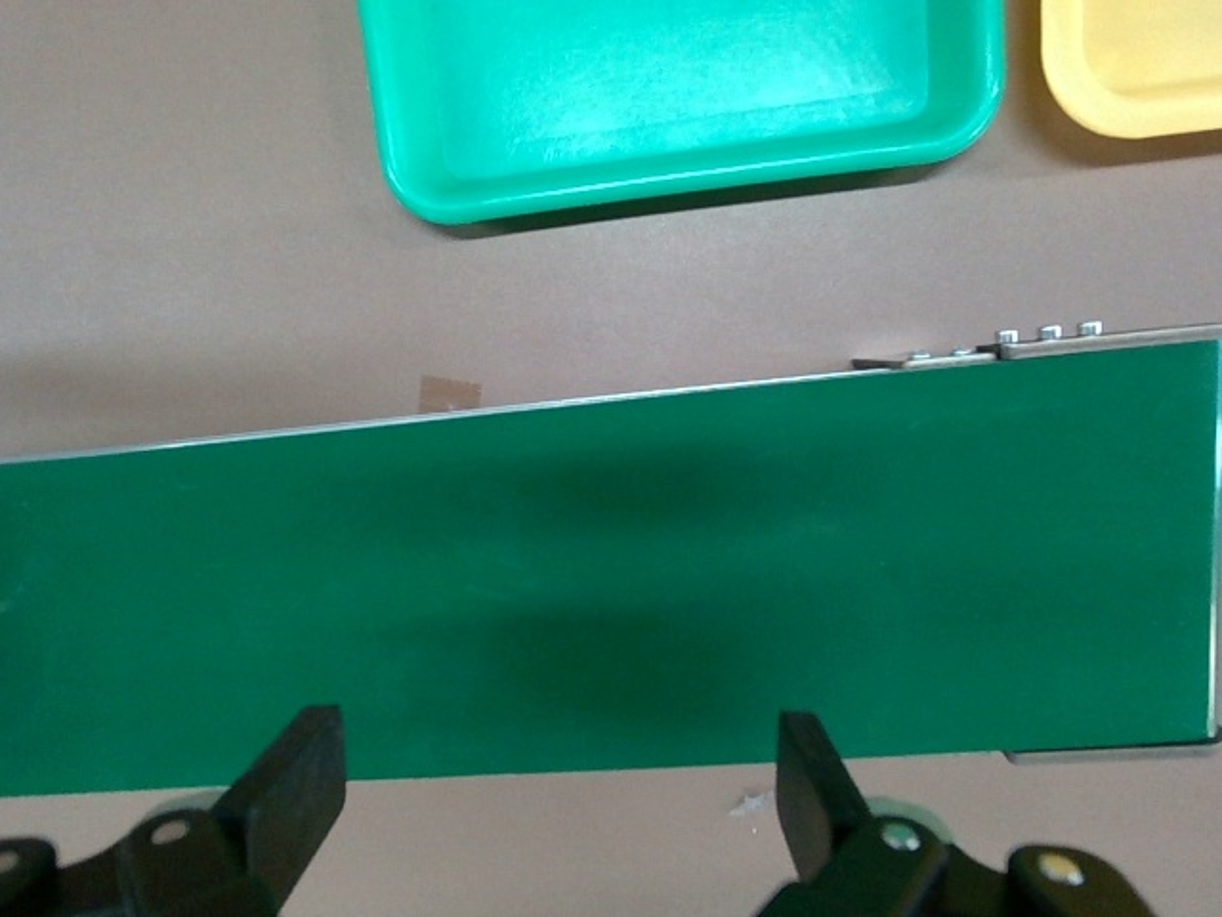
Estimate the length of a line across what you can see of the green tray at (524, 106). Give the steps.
Physical size ≈ 24.9 cm
Edge pixels: (375, 111), (993, 111)
Size in pixels = 993 − 375 = 618 px
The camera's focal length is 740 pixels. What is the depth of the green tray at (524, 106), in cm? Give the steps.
Depth = focal length × physical size / size in pixels = 740 × 24.9 / 618 = 29.8 cm
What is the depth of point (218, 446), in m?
0.29
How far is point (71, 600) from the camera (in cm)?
30.7
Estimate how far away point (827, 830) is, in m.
0.11
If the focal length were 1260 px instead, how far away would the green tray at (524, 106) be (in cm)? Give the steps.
Depth = focal length × physical size / size in pixels = 1260 × 24.9 / 618 = 50.8 cm
